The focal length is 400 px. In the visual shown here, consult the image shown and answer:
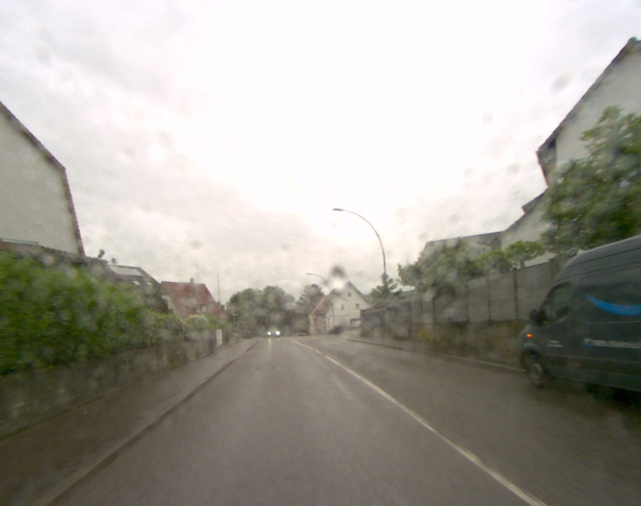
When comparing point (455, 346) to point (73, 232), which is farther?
point (455, 346)

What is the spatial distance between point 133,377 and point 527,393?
9182mm

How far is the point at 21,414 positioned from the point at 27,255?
5.95m

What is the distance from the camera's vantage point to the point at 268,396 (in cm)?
870

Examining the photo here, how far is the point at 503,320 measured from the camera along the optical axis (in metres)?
15.5

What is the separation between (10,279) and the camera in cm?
523

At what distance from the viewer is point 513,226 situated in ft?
79.6

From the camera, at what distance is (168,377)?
1169 cm

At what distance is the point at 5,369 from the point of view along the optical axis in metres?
4.89

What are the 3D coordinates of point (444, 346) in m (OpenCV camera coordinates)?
(5.98, 4.69, 20.00)

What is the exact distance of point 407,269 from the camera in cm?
2358

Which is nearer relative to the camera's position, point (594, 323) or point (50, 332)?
point (50, 332)

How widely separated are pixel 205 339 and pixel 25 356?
608 inches

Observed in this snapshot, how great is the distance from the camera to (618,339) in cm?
638

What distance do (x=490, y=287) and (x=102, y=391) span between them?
14432 millimetres

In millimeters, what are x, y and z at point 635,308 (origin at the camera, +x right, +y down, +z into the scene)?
(4438, 861, 6199)

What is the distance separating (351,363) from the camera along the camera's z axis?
15.1 meters

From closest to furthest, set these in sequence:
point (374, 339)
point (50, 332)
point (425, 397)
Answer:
point (50, 332) < point (425, 397) < point (374, 339)

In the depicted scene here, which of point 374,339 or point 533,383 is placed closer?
point 533,383

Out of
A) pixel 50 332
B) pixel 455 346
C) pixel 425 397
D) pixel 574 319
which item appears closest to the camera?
pixel 50 332

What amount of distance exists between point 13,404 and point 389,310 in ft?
90.6

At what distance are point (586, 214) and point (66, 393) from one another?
12813mm

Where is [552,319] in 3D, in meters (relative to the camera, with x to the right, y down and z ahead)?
(4.35, 1.33, 8.04)
